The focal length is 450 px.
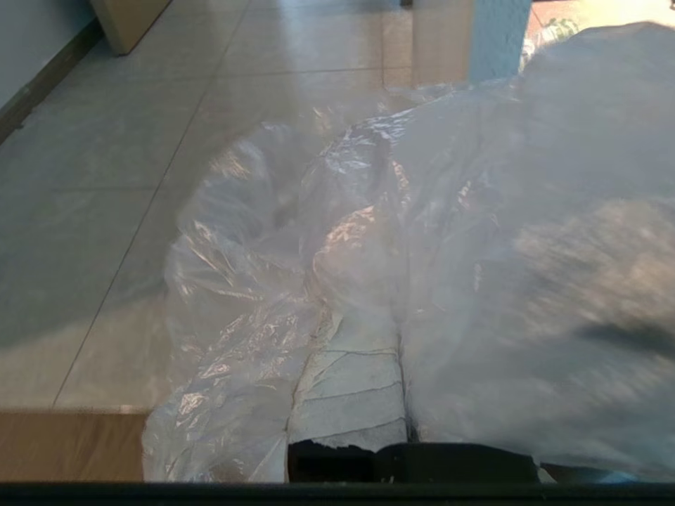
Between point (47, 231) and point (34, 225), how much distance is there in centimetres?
5.1

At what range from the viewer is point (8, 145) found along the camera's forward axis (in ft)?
4.70

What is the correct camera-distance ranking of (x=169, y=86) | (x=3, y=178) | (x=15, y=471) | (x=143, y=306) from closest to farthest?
(x=15, y=471) → (x=143, y=306) → (x=3, y=178) → (x=169, y=86)

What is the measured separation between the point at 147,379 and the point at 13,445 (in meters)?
0.23

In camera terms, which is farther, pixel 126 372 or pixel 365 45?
pixel 365 45

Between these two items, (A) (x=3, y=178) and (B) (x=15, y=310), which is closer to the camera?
(B) (x=15, y=310)

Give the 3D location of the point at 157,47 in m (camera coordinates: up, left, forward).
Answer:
(0.844, 0.737, 1.866)

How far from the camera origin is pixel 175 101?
5.068 ft

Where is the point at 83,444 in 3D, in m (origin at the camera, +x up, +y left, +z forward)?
(-0.326, 0.433, 0.773)

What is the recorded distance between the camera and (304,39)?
180.2cm

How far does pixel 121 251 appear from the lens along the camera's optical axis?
1078 mm

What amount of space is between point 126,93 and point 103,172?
18.50 inches

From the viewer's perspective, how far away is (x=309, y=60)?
1.67 m

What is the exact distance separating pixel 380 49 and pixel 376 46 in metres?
0.03

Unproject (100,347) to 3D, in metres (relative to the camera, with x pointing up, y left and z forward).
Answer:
(-0.187, 0.470, 0.902)

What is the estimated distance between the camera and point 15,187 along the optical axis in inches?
50.44

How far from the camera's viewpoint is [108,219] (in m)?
1.16

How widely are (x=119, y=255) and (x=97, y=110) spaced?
74.8 cm

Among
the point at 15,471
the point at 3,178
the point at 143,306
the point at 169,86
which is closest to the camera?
the point at 15,471

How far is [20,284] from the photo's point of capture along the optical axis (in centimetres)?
103.4

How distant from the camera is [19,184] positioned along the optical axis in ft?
4.25

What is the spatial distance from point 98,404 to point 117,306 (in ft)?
0.72
